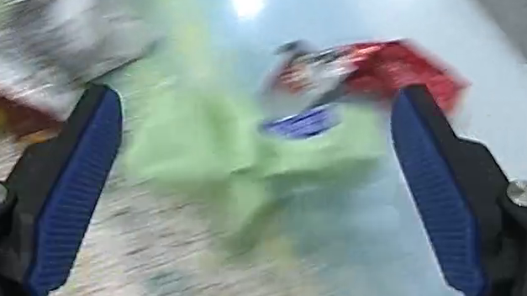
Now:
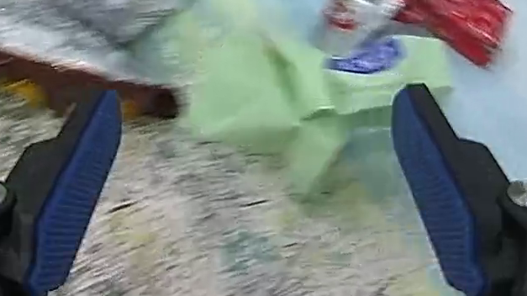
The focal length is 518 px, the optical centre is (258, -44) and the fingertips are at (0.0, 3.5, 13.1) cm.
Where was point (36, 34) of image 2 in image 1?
[4, 67]
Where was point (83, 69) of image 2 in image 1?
[38, 105]
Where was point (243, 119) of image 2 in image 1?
[180, 166]
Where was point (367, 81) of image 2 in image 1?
[300, 144]
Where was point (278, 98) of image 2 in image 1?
[213, 151]
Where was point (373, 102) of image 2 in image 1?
[305, 164]
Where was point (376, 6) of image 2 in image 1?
[328, 72]
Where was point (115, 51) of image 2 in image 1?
[72, 91]
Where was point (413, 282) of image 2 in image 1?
out of view
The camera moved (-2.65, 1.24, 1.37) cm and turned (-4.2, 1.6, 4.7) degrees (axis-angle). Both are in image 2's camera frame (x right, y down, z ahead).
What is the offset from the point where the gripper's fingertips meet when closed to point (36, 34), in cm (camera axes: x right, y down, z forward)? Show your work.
Match in image 1: (4, 67)
Lens distortion: too large to triangulate
Estimated depth ≈ 18.6 cm
Right of the camera ≈ -8.6 cm
Down from the camera ≈ 3.0 cm
Offset = (right, down, depth) - fingertips = (-8.6, 3.0, 18.6) - (0.0, 3.5, 13.1) = (-8.6, -0.5, 5.5) cm
Would closing now pinch that exact spot? no
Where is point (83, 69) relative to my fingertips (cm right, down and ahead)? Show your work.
Match in image 1: (38, 105)
Lens distortion: too large to triangulate
Estimated depth ≈ 18.3 cm
Right of the camera ≈ -6.5 cm
Down from the camera ≈ 4.2 cm
Offset = (right, down, depth) - fingertips = (-6.5, 4.2, 18.3) - (0.0, 3.5, 13.1) = (-6.5, 0.7, 5.2) cm
Would closing now pinch that exact spot? no
